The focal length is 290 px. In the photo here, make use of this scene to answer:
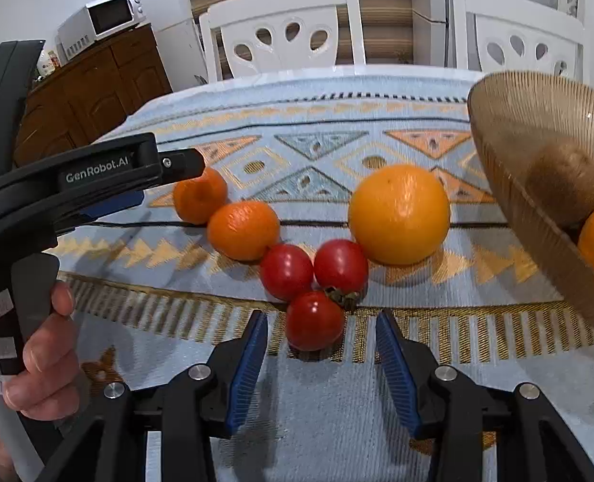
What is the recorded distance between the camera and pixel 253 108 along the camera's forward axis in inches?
12.81

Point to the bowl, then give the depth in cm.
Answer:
(556, 129), 17.7 cm

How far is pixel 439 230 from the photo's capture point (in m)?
0.135

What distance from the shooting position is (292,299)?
0.489 ft

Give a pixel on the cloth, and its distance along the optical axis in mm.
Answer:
(317,439), 109 mm

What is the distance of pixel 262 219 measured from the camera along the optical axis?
0.532 feet

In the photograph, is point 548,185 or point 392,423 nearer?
point 392,423

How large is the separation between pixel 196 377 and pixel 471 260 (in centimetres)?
15.4

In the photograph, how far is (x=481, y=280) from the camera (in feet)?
0.465

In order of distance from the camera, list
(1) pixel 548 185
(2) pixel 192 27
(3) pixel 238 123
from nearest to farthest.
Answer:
(1) pixel 548 185 < (3) pixel 238 123 < (2) pixel 192 27

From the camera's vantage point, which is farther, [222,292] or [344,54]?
[344,54]

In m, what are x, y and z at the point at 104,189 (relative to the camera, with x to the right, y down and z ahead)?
(-0.080, -0.022, 0.102)

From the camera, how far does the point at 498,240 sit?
0.507 ft

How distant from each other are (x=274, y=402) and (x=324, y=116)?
259mm

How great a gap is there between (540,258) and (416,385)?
8.6 centimetres

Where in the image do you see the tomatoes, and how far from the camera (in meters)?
[314, 320], 0.126 meters

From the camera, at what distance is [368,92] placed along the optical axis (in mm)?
318

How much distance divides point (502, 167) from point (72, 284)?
309 millimetres

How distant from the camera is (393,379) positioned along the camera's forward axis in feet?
0.276

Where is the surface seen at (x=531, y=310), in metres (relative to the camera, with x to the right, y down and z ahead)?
(0.127, 0.038, 0.121)
